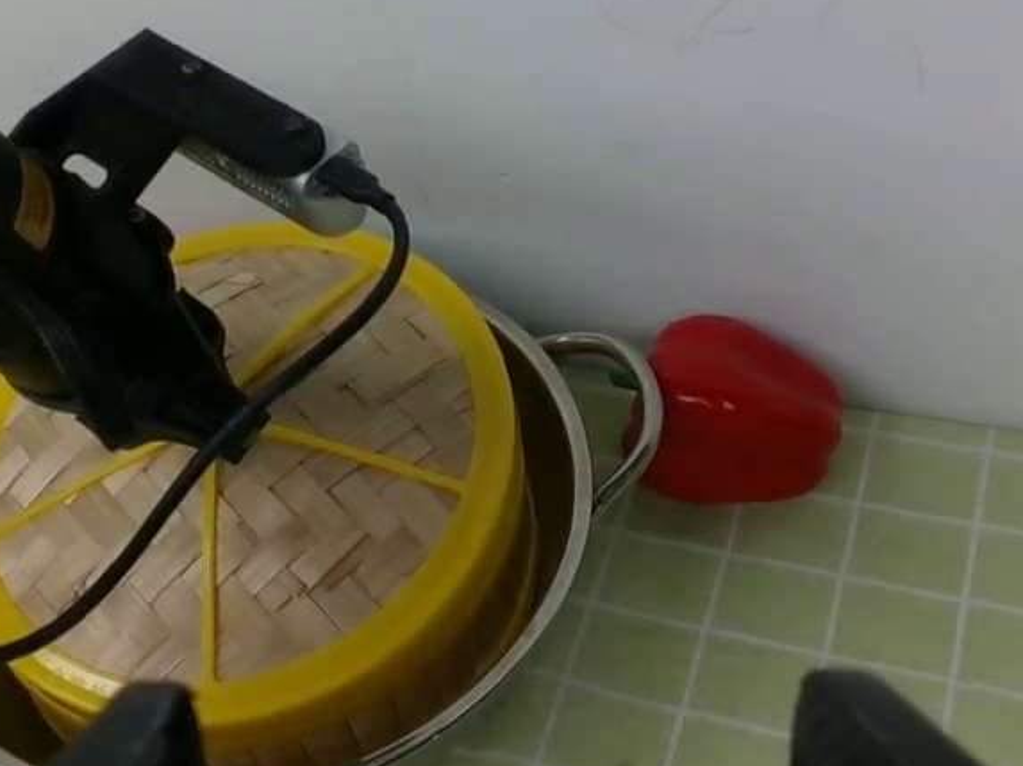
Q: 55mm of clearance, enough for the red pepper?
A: No.
